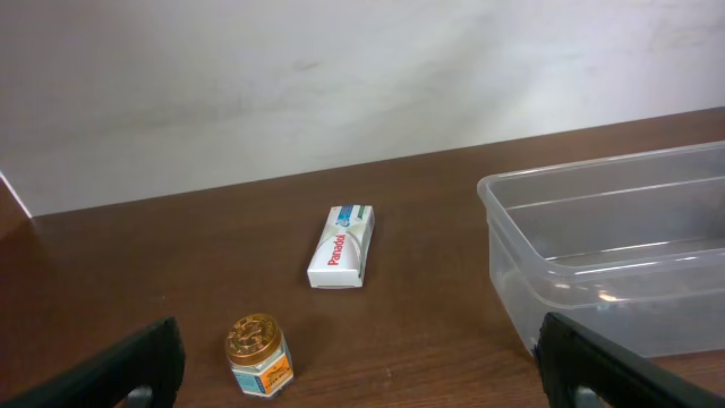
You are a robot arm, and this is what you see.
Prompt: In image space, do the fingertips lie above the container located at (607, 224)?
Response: No.

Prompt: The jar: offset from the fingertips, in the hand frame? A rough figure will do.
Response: 7 cm to the left, 13 cm down, 11 cm forward.

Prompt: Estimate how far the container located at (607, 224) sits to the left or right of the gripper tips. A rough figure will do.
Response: 23 cm to the right.

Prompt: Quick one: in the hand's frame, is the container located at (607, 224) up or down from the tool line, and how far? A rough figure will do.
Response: 9 cm down.

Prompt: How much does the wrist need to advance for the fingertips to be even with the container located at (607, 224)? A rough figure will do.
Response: 23 cm.

